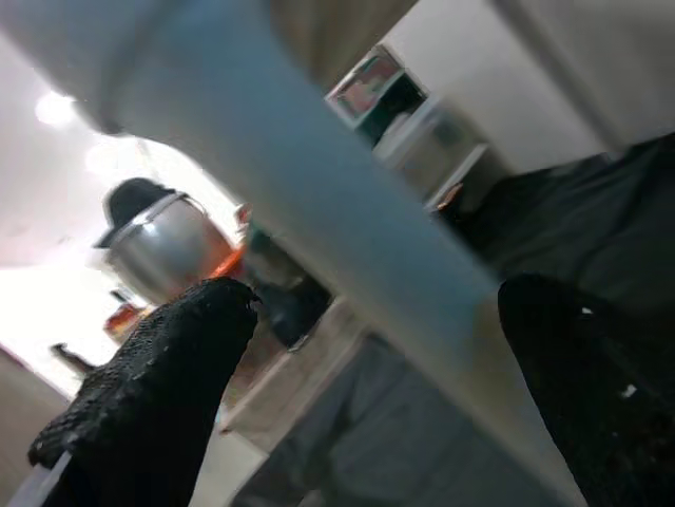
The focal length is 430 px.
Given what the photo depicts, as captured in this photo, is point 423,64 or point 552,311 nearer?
point 552,311

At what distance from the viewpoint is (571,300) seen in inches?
3.03

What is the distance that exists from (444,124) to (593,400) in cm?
86.1

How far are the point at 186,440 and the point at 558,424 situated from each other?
6.7 centimetres

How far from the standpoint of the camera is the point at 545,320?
8.2cm

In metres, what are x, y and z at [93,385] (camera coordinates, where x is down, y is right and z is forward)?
(0.019, -0.034, 0.062)

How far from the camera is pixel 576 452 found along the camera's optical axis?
0.244 ft

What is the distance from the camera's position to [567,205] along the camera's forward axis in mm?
784

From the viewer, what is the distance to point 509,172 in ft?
2.992

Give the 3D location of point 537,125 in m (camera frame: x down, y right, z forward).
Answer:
(-0.237, 0.375, 0.792)

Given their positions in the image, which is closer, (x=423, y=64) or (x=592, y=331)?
(x=592, y=331)

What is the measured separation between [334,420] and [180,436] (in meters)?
0.827

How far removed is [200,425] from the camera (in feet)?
0.247

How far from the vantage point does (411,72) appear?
0.889 m

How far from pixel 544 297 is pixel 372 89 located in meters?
0.995

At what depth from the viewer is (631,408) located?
60mm

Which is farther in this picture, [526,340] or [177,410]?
[526,340]
